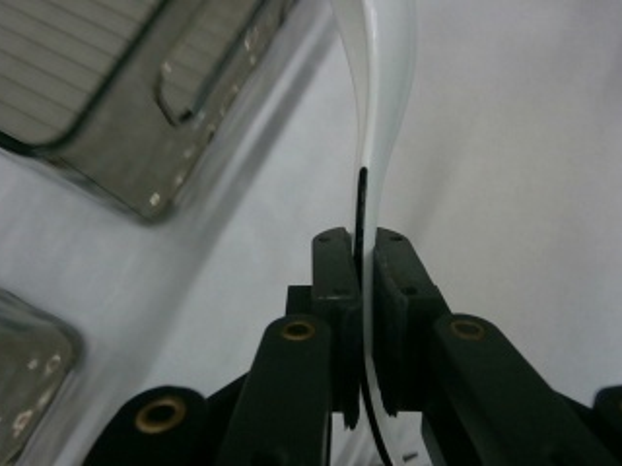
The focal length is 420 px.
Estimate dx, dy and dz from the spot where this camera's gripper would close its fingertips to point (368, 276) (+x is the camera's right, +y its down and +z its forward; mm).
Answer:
(-1, 2, -25)

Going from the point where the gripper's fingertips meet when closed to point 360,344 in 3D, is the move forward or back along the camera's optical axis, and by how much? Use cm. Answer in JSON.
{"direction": "back", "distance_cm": 3.7}

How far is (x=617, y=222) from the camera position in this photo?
0.177 meters

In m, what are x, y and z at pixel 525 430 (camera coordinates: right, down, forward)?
(0.024, 0.022, 0.047)

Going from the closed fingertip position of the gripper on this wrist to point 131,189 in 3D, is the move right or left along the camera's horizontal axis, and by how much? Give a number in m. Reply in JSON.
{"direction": "left", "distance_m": 0.072}

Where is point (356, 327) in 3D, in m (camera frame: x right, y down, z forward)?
(0.008, 0.017, 0.076)

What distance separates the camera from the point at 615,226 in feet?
0.580

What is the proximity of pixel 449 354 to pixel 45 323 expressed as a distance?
148 millimetres

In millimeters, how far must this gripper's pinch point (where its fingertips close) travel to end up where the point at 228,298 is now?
74

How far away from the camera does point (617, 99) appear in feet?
0.626

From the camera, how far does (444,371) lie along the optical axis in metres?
0.063

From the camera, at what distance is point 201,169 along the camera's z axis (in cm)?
18.1

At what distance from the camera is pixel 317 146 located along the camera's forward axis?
18.4 centimetres

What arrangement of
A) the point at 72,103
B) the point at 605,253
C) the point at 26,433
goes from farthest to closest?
the point at 605,253
the point at 26,433
the point at 72,103

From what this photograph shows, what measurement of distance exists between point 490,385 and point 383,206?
0.419 ft

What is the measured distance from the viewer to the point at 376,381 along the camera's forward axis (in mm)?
85

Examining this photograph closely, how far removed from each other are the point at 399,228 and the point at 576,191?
0.081 m

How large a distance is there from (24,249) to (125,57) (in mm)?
108

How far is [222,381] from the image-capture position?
161 millimetres

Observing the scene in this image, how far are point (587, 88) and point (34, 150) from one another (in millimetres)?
220

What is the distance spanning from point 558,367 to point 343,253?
0.417 feet

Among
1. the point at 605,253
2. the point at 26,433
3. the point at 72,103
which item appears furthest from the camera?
the point at 605,253

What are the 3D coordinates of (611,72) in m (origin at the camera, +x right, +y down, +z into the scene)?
(0.142, -0.076, 0.194)

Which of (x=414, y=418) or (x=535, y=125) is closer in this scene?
(x=414, y=418)

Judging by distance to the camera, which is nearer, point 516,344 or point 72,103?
point 72,103

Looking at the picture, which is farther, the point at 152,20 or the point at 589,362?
the point at 589,362

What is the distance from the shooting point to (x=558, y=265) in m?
0.173
